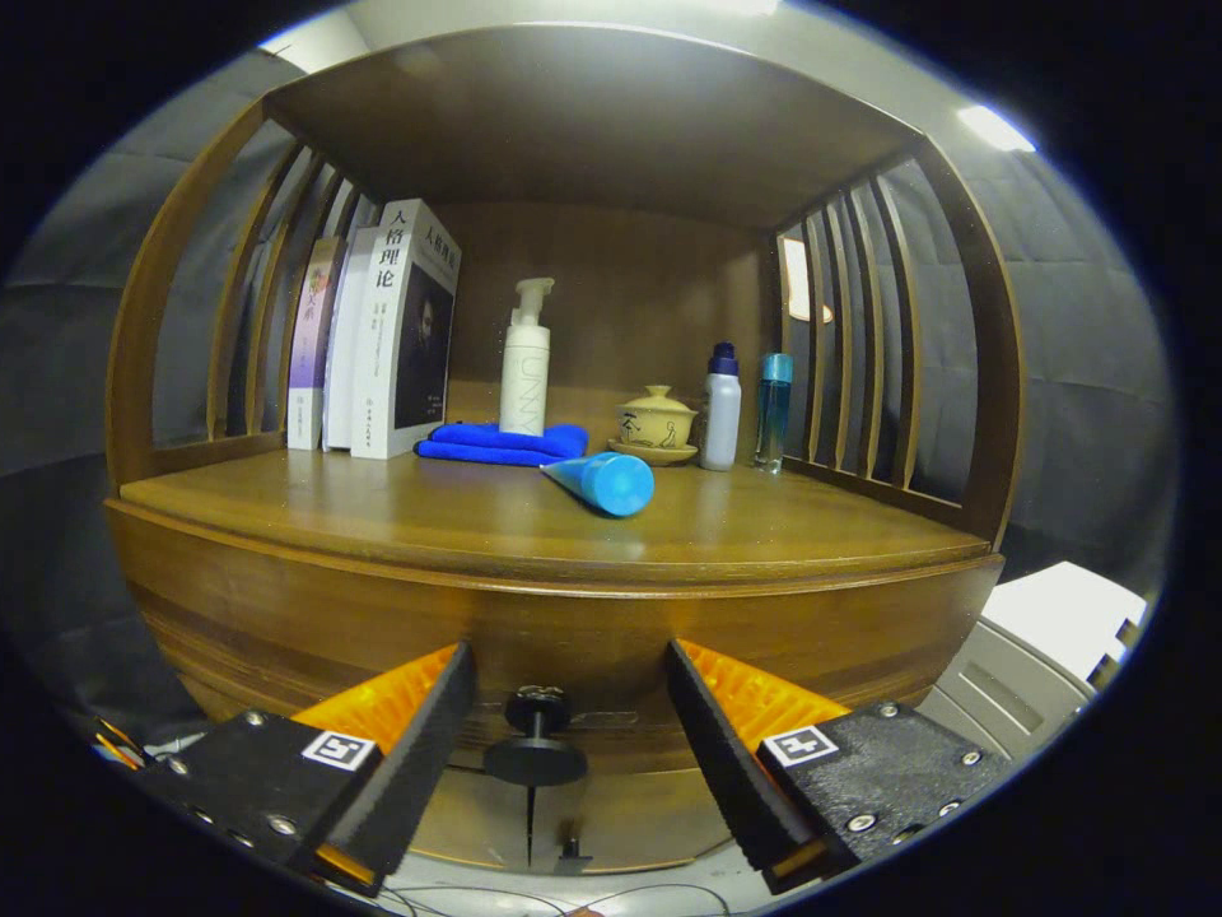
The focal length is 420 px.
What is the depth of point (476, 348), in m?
0.464
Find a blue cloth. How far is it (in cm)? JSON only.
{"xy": [460, 441], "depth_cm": 34.3}
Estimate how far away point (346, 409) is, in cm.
31.8
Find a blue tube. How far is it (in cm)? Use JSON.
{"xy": [607, 479], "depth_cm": 19.9}
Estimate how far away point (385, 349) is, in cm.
29.8
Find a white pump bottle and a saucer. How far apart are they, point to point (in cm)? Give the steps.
White pump bottle: pixel (522, 405), depth: about 37.7 cm
Saucer: pixel (663, 456), depth: about 37.0 cm
Difference across the image: about 13.9 cm
Depth difference = 37.7 - 37.0 = 0.7 cm
Distance = sqrt(difference across the image^2 + depth difference^2) = sqrt(13.9^2 + 0.7^2) = 13.9 cm
